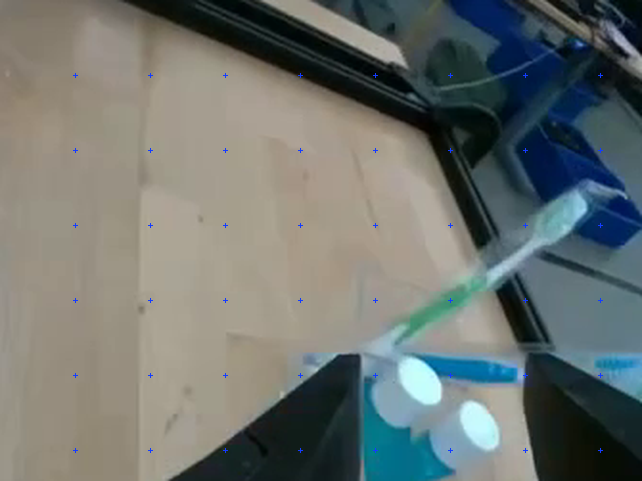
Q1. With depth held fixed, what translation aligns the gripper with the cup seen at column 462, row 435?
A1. 2.1 cm to the right, 9.4 cm down

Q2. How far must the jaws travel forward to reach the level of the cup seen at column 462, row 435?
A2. 11.4 cm

